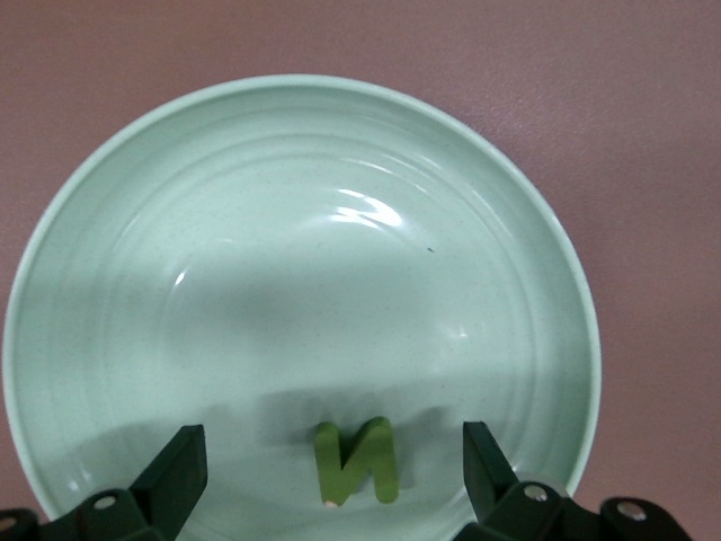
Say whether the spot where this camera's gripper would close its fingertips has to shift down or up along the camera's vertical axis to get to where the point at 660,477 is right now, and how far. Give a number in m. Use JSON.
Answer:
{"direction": "down", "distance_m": 0.021}

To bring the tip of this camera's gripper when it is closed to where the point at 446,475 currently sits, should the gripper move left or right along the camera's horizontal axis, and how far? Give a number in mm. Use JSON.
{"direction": "right", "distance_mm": 43}

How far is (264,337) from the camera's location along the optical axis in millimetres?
165

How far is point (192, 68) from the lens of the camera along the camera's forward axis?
0.523 feet

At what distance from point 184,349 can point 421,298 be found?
0.304ft

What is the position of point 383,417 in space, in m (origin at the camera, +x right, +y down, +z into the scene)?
(0.008, 0.055, 0.166)

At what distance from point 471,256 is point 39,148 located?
6.57 inches

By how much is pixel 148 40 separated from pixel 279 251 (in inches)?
3.61

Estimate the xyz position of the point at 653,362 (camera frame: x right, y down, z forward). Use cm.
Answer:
(11.2, 3.5, 16.6)

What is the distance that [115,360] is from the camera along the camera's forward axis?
16.5 centimetres

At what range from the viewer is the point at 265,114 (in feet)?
0.475

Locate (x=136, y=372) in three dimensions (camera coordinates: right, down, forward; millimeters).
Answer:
(-87, 39, 167)

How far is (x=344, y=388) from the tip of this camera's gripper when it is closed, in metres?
0.016

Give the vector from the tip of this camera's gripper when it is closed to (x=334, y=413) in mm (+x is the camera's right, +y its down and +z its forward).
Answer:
(0, -6, 4)

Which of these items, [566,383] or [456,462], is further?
[456,462]

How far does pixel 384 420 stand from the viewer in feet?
0.541

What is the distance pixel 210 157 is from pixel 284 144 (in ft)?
0.088

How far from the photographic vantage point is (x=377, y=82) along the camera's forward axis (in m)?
0.159

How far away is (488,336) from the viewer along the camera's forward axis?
16.2 cm

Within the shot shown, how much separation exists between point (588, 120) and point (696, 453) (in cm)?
13.6

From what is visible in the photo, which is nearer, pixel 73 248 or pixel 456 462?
pixel 73 248

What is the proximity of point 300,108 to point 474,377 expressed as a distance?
0.115 meters

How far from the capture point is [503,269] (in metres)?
0.156

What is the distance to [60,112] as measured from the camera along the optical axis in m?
0.162
